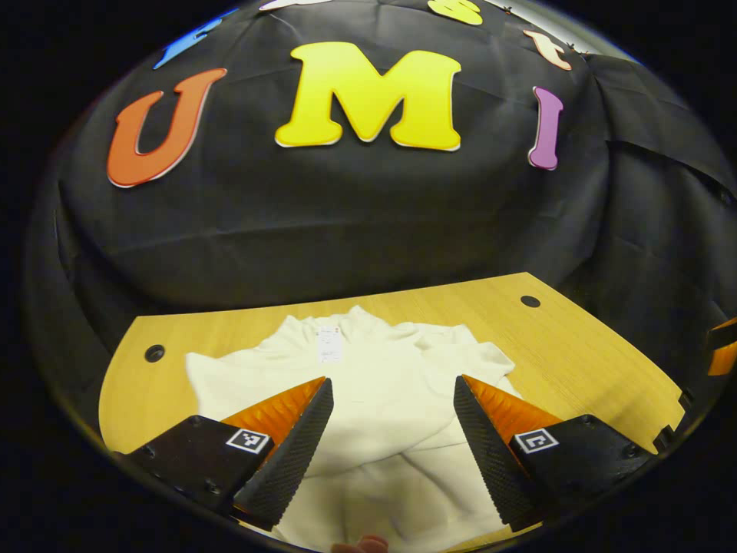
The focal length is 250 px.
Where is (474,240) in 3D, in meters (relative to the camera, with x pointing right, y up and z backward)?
(0.243, 0.096, -0.523)

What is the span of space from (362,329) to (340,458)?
244 millimetres

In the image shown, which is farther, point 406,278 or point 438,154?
point 406,278

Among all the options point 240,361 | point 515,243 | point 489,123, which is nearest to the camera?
point 240,361

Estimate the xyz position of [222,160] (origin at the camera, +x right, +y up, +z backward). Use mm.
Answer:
(-261, 227, -326)

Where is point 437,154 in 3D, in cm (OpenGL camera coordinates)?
(12.4, 26.4, -40.0)

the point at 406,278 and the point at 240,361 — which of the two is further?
the point at 406,278

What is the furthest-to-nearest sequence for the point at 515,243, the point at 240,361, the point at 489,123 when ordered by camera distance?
the point at 515,243 → the point at 489,123 → the point at 240,361

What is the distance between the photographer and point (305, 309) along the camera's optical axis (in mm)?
474

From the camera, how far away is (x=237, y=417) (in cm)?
8.4

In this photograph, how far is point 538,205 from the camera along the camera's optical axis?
51.9 cm

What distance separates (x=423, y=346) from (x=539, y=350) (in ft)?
0.715

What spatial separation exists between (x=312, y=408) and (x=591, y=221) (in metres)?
0.970

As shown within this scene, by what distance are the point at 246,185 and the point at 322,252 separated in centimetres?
20.3

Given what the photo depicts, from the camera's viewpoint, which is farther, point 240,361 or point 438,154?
point 438,154

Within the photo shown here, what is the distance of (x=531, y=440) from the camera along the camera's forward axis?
0.052 m

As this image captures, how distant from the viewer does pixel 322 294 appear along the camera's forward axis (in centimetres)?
50.4

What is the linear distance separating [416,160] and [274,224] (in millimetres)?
287

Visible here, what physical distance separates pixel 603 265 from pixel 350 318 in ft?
2.959

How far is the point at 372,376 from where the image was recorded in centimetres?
29.0

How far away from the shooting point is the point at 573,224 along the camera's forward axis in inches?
22.60

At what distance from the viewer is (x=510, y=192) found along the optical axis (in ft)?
1.555

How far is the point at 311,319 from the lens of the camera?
1.398ft
